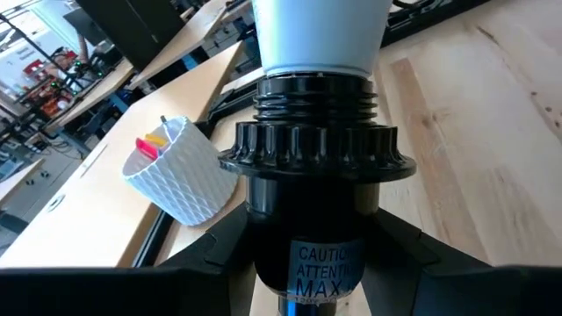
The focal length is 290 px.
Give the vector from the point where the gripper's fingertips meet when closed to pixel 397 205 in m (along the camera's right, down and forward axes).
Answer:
(0.102, 0.026, 0.168)

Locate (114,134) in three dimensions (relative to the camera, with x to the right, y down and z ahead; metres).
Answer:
(-0.736, -0.111, 1.235)

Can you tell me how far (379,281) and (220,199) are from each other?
35.3 centimetres

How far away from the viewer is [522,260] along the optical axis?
0.20m

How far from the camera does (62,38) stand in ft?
12.59

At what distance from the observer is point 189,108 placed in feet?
2.97

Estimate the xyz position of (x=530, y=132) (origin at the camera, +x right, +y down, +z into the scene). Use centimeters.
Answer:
(22.5, -2.5, 25.5)

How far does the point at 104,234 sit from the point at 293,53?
69.9 cm

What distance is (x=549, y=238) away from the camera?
19.9 cm

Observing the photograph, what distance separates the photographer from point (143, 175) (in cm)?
34.8

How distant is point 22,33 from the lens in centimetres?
347.5

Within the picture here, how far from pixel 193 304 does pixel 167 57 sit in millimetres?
2458

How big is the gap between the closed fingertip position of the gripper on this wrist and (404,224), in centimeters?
3.8

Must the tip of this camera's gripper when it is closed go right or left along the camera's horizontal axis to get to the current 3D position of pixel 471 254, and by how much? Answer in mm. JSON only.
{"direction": "right", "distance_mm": 135}

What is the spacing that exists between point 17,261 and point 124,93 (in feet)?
7.07

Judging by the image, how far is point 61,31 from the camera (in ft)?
12.46

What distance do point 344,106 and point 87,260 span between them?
68.9 cm

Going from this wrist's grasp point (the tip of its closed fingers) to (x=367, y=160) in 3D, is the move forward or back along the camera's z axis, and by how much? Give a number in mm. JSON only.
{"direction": "back", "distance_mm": 37}

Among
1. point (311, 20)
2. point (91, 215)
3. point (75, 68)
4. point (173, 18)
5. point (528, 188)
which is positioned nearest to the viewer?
point (311, 20)

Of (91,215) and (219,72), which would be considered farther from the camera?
(219,72)

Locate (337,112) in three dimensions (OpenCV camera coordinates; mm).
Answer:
(14, -12, 74)

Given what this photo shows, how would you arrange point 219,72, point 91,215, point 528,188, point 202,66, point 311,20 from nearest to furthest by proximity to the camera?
point 311,20 → point 528,188 → point 91,215 → point 219,72 → point 202,66

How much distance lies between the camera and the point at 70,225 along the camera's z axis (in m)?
0.77

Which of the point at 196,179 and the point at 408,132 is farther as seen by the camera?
the point at 196,179

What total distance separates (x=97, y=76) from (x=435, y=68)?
13.579 feet

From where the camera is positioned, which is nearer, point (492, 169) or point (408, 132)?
point (492, 169)

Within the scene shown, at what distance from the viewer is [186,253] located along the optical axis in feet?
0.21
